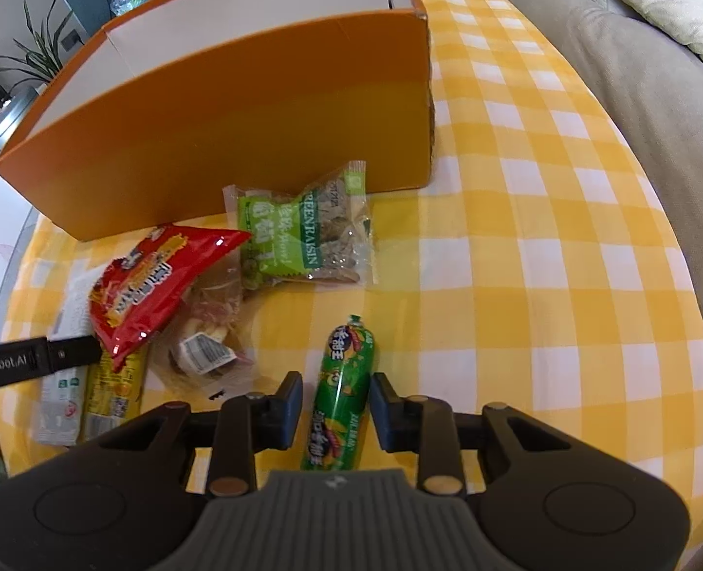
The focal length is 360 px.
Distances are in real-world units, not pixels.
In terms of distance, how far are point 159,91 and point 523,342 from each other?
214 millimetres

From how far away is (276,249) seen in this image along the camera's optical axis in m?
0.182

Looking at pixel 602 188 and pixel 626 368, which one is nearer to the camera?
pixel 626 368

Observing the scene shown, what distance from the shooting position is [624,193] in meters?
0.192

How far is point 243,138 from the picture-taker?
0.567 ft

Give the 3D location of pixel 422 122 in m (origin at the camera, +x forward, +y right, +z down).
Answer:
(0.168, 0.036, -0.081)

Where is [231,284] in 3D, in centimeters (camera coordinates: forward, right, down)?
(17.7, -6.0, -0.1)

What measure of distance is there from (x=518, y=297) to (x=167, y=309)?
171mm

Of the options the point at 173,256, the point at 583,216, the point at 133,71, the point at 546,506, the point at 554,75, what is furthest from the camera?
the point at 133,71

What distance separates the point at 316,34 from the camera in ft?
0.404

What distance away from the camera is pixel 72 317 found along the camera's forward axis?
0.201m

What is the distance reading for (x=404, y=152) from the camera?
18.7 centimetres

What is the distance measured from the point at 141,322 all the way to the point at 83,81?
277 mm

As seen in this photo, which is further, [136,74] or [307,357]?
[136,74]

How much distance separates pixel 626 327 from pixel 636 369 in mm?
23

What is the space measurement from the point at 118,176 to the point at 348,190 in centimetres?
14.5

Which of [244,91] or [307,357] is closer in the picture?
[244,91]

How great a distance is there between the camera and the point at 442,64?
10.54 inches

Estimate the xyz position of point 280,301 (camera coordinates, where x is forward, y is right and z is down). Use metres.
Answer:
(0.195, -0.038, 0.009)

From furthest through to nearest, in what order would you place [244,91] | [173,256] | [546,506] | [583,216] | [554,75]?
[554,75] → [583,216] → [173,256] → [244,91] → [546,506]

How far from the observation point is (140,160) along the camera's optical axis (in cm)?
17.8

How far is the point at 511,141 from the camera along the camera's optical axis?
219 millimetres

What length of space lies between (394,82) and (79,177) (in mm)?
200
